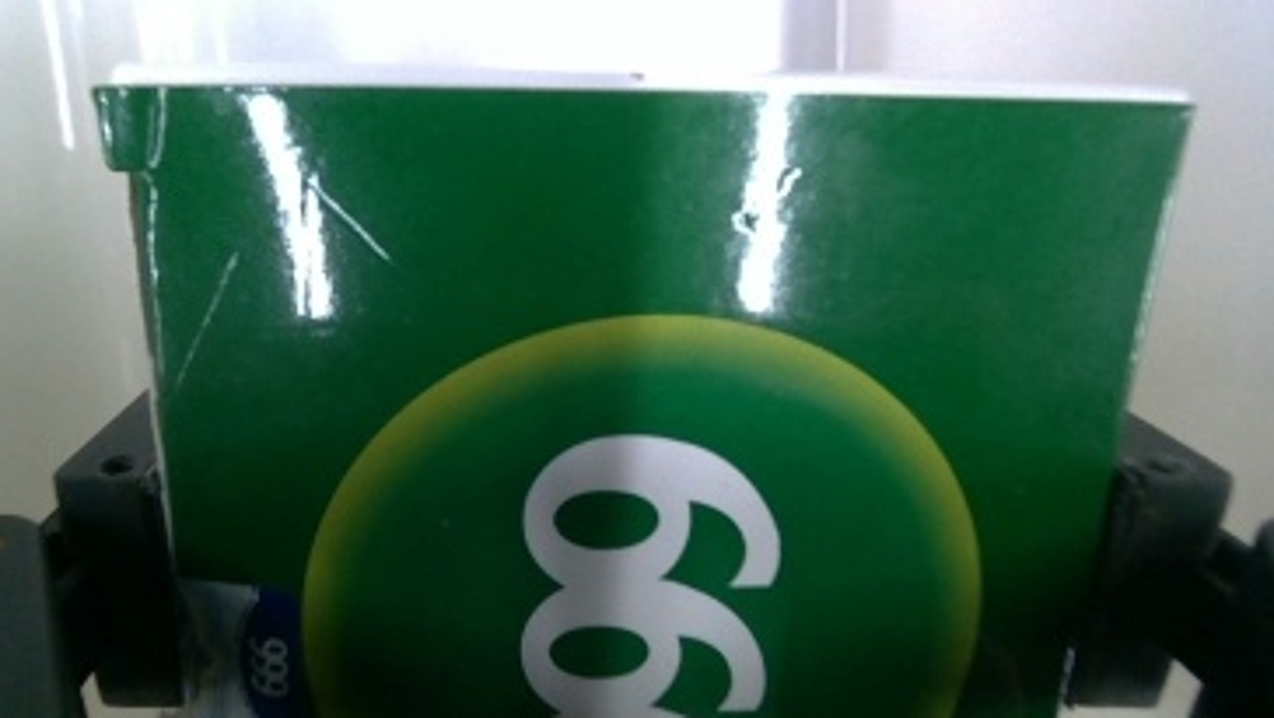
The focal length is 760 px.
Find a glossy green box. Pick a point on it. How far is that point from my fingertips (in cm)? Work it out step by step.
Where the fingertips would meet: at (591, 366), depth ≈ 11.2 cm
Glossy green box: at (642, 362), depth ≈ 6.2 cm
Forward = object depth − fingertip depth = 6.2 − 11.2 = -5.0 cm
Right of the fingertips ≈ 0.0 cm
Down from the fingertips ≈ -0.3 cm
Total distance = √(forward² + right² + down²) = √((-5.0)² + 0.0² + (-0.3)²) = 5.0 cm
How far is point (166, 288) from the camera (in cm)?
6.1
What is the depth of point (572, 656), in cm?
6.8
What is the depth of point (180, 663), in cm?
7.3
